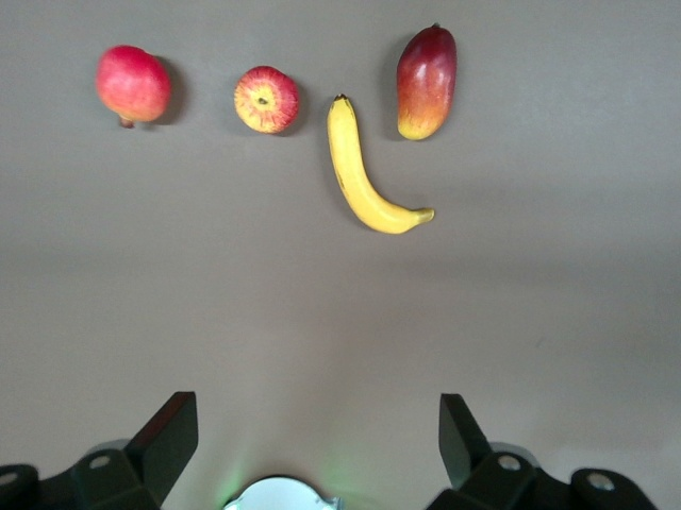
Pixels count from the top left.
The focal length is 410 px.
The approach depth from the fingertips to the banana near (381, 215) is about 35.7 centimetres.
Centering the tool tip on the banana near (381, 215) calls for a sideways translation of 5.6 centimetres to the right.
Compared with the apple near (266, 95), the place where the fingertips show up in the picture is lower.
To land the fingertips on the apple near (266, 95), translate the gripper 7.5 centimetres to the left, 21.6 centimetres up and 30.5 centimetres forward.
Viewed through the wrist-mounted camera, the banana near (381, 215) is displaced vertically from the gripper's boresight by 8.6 centimetres up.
